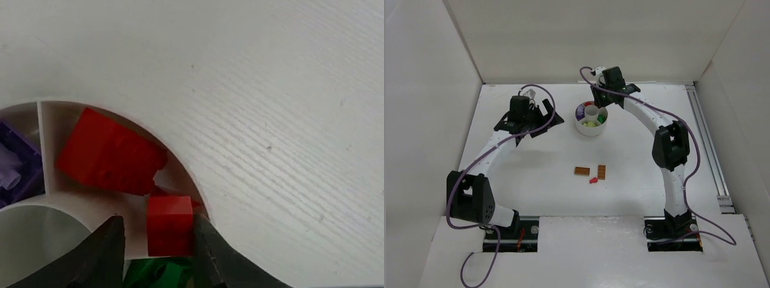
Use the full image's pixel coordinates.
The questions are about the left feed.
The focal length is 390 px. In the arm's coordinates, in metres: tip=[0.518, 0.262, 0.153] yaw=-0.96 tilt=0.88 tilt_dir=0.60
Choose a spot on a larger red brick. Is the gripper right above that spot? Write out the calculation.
Larger red brick: at (109, 164)
Where the gripper would land: (157, 223)
Gap right in the image ≈ -0.023 m
Gap up in the image ≈ 0.023 m
Image right, in the arm's axes = (cos(yaw), sin(yaw)) = (cos(-0.96), sin(-0.96)) = (0.574, -0.819)
Image up, in the arm's axes = (-sin(yaw), cos(yaw)) = (0.819, 0.574)
Move = gap right × image right + gap up × image up = -0.023 × (0.574, -0.819) + 0.023 × (0.819, 0.574) = (0.006, 0.032) m
Goal = tip + move = (0.518, 0.262) + (0.006, 0.032) = (0.524, 0.294) m
Length of the move = √(0.006² + 0.032²) = 0.033 m
Lined up (within 0.02 m)? 0.033 ≥ 0.02, so no
